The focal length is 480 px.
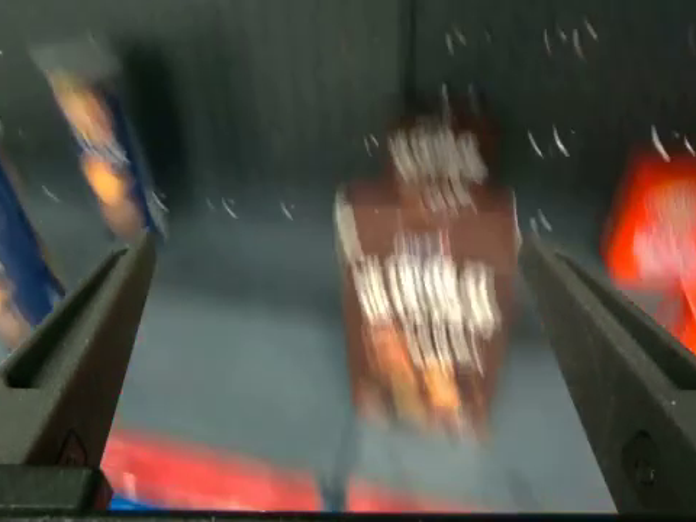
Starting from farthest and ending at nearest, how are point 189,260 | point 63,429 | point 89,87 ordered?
point 189,260
point 89,87
point 63,429

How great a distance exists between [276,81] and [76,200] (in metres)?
0.315

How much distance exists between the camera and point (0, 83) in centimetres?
47.1

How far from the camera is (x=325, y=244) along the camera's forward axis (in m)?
0.477

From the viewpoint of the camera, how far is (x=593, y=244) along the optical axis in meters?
0.422

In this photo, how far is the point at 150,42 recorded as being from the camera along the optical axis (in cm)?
43.0

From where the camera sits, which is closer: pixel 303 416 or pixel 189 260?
pixel 303 416

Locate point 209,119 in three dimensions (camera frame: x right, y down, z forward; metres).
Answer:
(-0.141, -0.144, 0.470)

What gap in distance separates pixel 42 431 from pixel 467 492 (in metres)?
0.281

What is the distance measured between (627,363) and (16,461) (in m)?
0.094

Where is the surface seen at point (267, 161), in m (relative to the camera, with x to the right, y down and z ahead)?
(-0.084, -0.102, 0.484)

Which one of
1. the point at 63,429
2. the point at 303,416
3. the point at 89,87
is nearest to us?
the point at 63,429

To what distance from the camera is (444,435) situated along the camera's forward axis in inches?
12.74

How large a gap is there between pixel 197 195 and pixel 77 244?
15.1 centimetres

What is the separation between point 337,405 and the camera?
344 millimetres

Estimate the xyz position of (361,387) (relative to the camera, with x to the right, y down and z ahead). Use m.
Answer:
(0.009, 0.086, 0.323)

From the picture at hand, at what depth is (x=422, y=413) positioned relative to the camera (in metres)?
0.325

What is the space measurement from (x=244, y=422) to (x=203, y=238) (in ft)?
0.791

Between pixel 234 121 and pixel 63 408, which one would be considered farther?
pixel 234 121

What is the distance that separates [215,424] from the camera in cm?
33.2

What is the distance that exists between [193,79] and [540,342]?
0.389 m

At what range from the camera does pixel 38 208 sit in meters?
0.562

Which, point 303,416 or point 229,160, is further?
point 229,160
